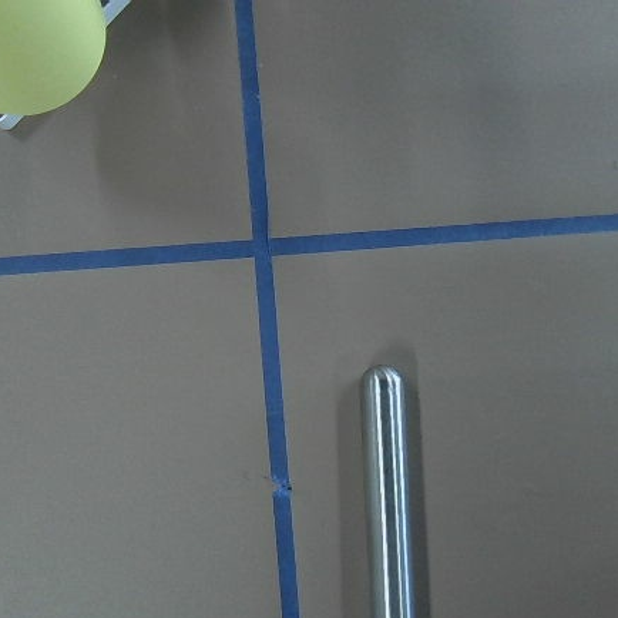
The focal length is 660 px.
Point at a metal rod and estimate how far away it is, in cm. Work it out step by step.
Position in the image: (383, 383)
Edges: (368, 525), (409, 524)
Span in pixels = sqrt((409 - 368)**2 + (525 - 524)**2) = 41 px
Physical span ~ 2.3 cm
Distance from the camera = focal length * physical span / span in pixels = 660 * 2.3 / 41 = 37.0 cm
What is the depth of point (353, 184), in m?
0.373
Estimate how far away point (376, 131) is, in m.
0.373
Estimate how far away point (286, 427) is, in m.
0.375
